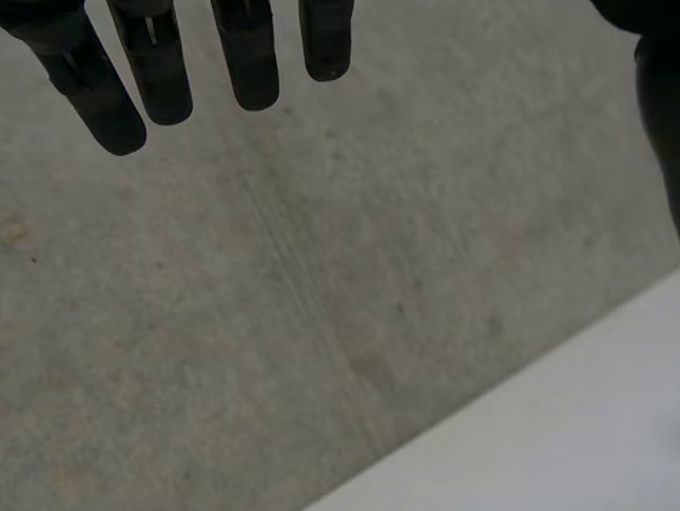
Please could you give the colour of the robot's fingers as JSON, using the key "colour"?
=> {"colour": "black"}
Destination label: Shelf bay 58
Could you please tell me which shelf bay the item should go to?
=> The item should go to shelf bay 58.
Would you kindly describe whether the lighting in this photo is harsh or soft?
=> The lighting is soft and rather dim, without harsh shadows.
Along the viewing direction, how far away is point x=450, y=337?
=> The camera sees point x=450, y=337 at a depth of 71.1 cm.
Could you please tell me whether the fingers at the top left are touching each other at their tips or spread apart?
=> The fingertips are spread apart, with gaps between them.
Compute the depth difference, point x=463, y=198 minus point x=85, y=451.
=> How much farther point x=463, y=198 is than point x=85, y=451 from the camera: 18.5 cm.
